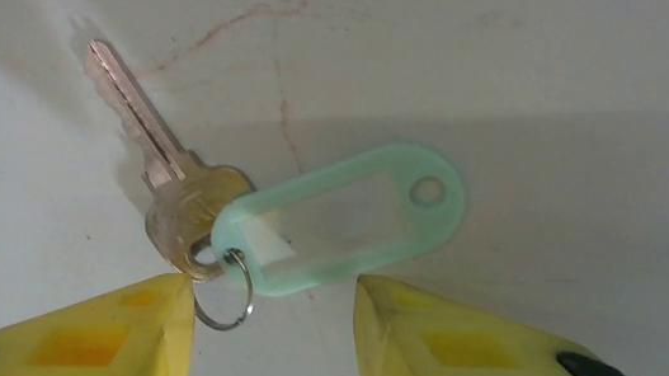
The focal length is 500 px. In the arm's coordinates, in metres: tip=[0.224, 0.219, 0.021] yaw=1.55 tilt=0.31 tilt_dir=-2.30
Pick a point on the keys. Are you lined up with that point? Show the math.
Keys: at (169, 177)
Going straight down, the gripper lands at: (284, 274)
Offset right in the image ≈ -0.024 m
Offset up in the image ≈ 0.019 m
Image right, in the arm's axes = (cos(yaw), sin(yaw)) = (cos(1.55), sin(1.55)) = (0.021, 1.000)
Image up, in the arm's axes = (-sin(yaw), cos(yaw)) = (-1.000, 0.021)
Move = offset right × image right + offset up × image up = -0.024 × (0.021, 1.000) + 0.019 × (-1.000, 0.021) = (-0.020, -0.024) m
New position = tip + move = (0.224, 0.219) + (-0.020, -0.024) = (0.204, 0.195) m
Length of the move = √((-0.020)² + (-0.024)²) = 0.031 m
Lined up (within 0.02 m)? 0.031 ≥ 0.02, so no
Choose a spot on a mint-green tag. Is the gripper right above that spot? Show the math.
Mint-green tag: at (348, 217)
Going straight down, the gripper lands at: (284, 274)
Offset right in the image ≈ 0.012 m
Offset up in the image ≈ 0.014 m
Image right, in the arm's axes = (cos(yaw), sin(yaw)) = (cos(1.55), sin(1.55)) = (0.021, 1.000)
Image up, in the arm's axes = (-sin(yaw), cos(yaw)) = (-1.000, 0.021)
Move = offset right × image right + offset up × image up = 0.012 × (0.021, 1.000) + 0.014 × (-1.000, 0.021) = (-0.014, 0.012) m
New position = tip + move = (0.224, 0.219) + (-0.014, 0.012) = (0.210, 0.231) m
Length of the move = √((-0.014)² + 0.012²) = 0.018 m
Lined up (within 0.02 m)? 0.018 < 0.02, so yes
